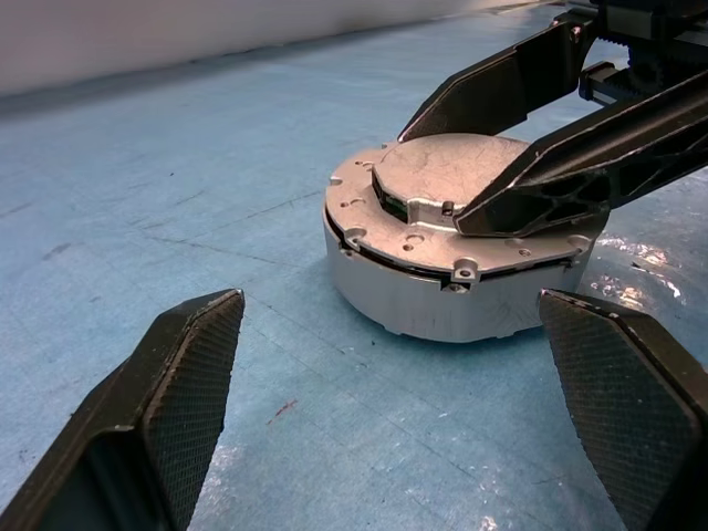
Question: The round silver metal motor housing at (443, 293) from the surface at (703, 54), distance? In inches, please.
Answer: 4

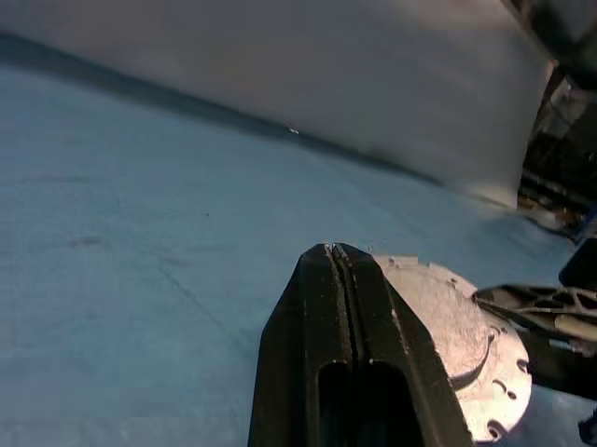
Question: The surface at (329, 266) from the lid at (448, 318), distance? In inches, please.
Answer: 3

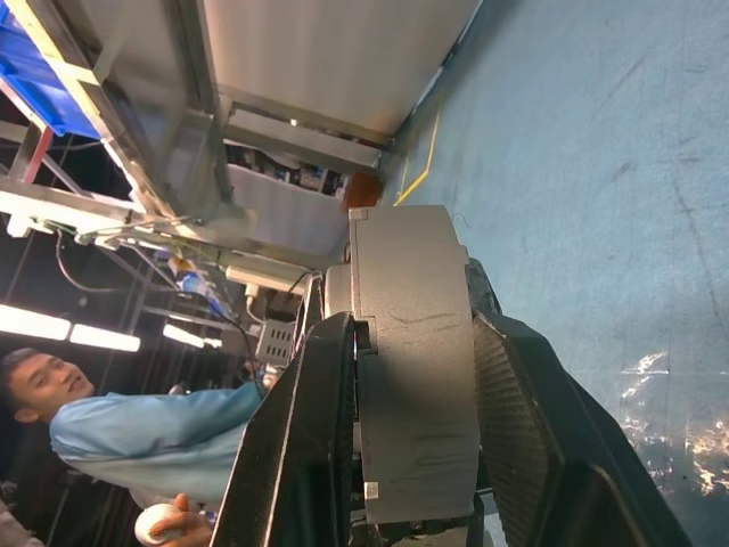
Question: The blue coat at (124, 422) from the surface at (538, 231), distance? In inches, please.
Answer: 39

